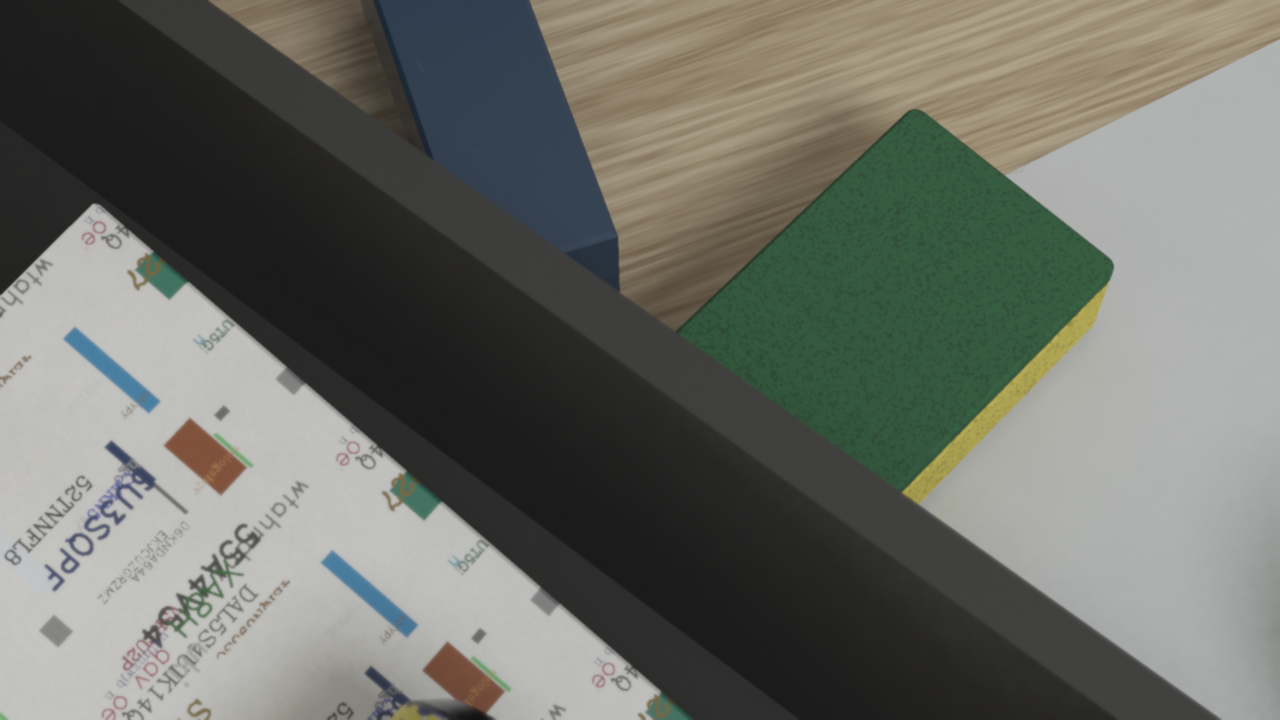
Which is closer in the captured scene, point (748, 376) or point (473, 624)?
point (473, 624)

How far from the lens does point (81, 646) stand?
44.0 cm

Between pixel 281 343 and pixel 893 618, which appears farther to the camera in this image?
pixel 281 343

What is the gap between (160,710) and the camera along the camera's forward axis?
44.0 cm

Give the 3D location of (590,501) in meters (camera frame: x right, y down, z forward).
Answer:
(-0.010, 0.029, 0.510)

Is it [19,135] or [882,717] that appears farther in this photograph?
[19,135]

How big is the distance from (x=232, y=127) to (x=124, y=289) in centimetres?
4.2

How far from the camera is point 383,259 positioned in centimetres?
48.0

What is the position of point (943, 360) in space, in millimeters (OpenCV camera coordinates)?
(65, 0, 536)

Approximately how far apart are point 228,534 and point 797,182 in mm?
192

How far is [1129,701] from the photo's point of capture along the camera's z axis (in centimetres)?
40.9

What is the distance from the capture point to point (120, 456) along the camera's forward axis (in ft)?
1.477

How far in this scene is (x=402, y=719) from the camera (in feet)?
1.328

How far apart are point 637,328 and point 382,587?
68 millimetres

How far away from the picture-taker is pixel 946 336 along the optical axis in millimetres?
538

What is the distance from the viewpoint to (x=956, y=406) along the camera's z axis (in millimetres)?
531

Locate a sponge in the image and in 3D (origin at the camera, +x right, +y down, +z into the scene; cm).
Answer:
(907, 305), at (5.8, -1.2, 54.1)

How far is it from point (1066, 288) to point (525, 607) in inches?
6.09
